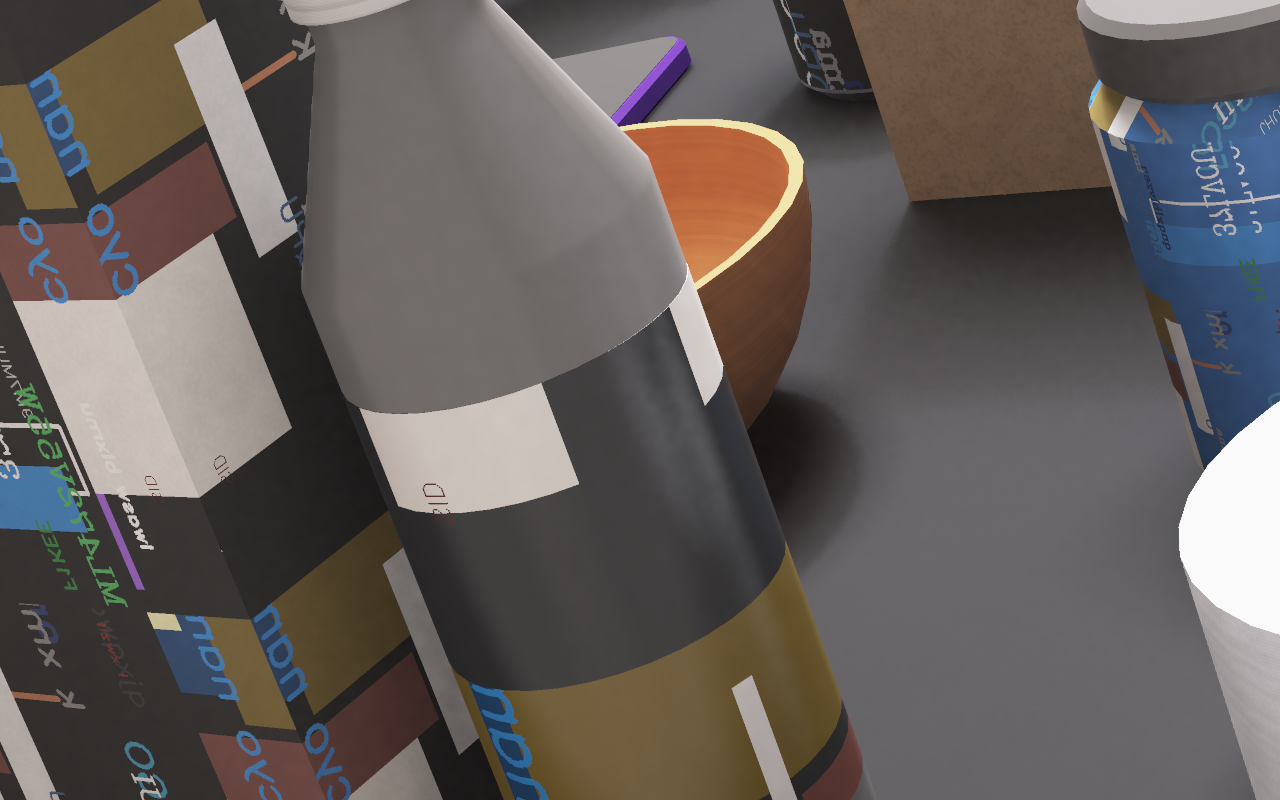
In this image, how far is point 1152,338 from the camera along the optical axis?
2.525ft

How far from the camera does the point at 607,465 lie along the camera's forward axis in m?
0.569

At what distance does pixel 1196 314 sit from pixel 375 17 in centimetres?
17.8

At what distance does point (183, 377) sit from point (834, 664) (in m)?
0.153

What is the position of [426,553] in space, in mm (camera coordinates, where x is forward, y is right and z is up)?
(585, -33, -24)

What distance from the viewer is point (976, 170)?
871 millimetres

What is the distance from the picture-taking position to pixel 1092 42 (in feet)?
2.164

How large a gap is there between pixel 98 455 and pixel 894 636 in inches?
6.35

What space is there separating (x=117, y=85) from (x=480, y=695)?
11.0cm

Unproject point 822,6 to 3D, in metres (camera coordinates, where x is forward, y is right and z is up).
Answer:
(0.949, 0.045, 0.098)

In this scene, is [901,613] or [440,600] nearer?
[440,600]

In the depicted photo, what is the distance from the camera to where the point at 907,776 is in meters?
0.640

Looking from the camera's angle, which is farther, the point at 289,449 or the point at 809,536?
the point at 809,536

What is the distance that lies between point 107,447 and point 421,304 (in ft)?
0.225

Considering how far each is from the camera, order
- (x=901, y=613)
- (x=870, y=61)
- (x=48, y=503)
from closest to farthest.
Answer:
(x=48, y=503) → (x=901, y=613) → (x=870, y=61)

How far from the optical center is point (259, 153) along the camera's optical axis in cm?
59.8

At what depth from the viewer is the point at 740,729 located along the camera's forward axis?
588 millimetres

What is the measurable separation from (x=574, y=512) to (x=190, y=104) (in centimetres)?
8.8

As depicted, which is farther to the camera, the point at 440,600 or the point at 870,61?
the point at 870,61

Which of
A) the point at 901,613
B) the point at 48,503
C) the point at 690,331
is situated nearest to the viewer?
the point at 690,331

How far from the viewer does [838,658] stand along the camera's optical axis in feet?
2.255

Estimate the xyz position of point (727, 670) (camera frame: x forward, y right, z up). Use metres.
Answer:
(0.585, 0.013, -0.042)

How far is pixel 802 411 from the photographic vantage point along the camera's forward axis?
0.795 meters
